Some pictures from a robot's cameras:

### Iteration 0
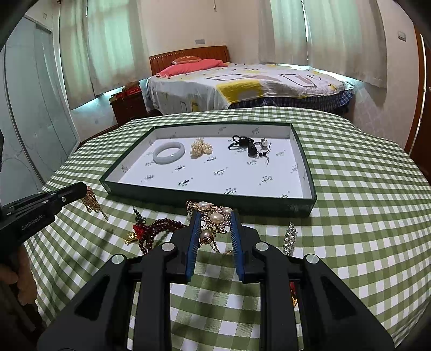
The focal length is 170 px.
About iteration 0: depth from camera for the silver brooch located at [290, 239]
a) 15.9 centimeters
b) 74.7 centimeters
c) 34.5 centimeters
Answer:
a)

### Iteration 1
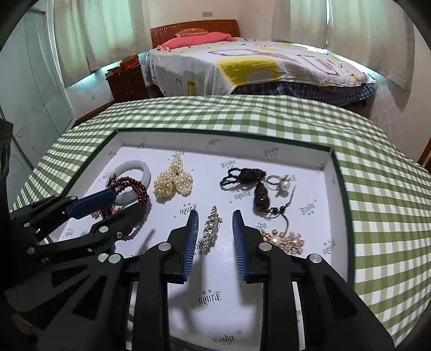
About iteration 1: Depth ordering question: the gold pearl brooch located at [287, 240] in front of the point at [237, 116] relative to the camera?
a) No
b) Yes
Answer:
b)

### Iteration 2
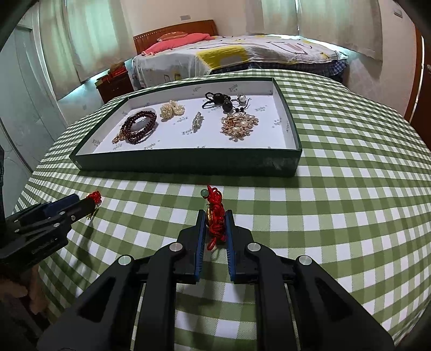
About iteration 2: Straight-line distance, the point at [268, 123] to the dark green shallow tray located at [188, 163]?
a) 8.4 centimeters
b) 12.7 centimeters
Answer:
b)

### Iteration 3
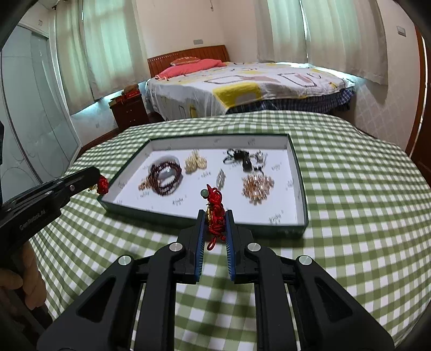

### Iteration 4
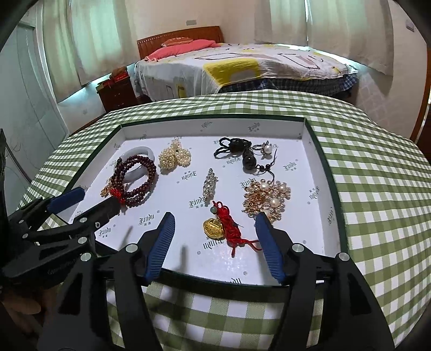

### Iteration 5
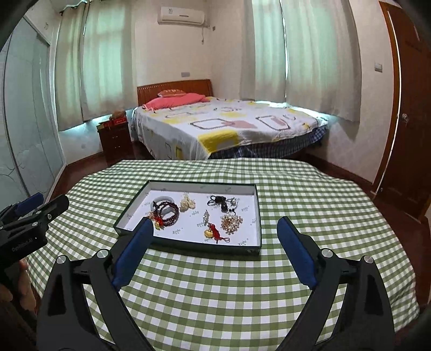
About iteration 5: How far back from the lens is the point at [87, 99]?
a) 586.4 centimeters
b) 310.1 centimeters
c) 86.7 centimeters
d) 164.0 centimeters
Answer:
d)
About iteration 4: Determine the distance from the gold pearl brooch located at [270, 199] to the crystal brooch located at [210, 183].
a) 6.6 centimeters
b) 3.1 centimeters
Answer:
a)
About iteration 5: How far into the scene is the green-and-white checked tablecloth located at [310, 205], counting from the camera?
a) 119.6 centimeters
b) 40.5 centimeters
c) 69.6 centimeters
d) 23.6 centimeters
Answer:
b)
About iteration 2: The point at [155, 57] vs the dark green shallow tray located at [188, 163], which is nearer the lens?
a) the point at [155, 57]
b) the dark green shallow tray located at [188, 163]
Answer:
b)
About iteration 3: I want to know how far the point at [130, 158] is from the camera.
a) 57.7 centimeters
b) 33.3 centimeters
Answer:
b)
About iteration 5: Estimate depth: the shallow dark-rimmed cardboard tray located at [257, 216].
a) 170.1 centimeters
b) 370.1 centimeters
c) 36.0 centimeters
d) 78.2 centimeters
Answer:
c)
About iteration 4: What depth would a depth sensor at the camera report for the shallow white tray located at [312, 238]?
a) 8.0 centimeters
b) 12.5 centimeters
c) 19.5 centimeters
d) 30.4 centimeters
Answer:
b)
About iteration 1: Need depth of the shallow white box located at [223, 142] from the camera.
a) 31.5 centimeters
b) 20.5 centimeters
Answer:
b)
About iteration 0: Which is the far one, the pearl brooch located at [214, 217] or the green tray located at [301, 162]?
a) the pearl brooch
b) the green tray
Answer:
b)
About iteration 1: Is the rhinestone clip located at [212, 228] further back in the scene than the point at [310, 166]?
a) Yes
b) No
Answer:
b)
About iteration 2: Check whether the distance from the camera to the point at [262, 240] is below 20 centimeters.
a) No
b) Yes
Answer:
b)
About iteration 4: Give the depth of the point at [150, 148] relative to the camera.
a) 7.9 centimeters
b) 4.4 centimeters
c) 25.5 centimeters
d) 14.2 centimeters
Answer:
c)
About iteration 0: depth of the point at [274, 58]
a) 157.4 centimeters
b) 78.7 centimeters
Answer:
a)
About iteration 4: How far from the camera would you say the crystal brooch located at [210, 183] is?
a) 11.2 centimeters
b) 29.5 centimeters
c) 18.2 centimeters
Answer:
c)
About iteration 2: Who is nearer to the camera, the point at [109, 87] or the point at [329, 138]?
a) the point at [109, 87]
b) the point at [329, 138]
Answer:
b)
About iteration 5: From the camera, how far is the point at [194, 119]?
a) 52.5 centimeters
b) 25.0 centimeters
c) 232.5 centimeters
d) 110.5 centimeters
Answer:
d)
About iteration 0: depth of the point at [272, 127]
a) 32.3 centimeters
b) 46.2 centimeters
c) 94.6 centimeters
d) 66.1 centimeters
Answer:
a)
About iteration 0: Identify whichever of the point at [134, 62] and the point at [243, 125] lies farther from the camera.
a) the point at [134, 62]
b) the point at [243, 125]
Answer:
a)
